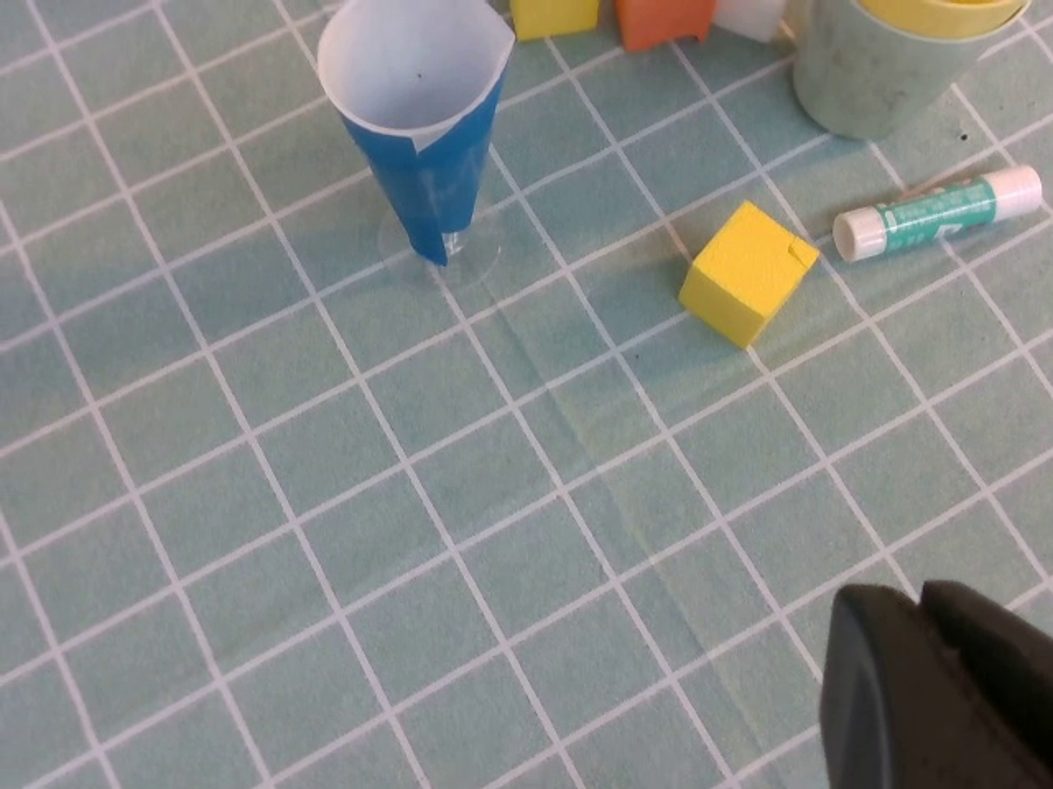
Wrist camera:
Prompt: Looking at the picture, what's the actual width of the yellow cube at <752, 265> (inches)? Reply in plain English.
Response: Around 1.4 inches, I'd say.

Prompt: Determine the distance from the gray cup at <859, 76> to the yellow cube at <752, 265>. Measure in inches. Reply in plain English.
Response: Close to 3.5 inches.

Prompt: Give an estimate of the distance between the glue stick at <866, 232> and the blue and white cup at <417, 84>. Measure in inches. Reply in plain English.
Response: It's about 7.3 inches.

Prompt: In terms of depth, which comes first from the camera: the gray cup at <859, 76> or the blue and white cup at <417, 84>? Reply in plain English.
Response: Should be the blue and white cup.

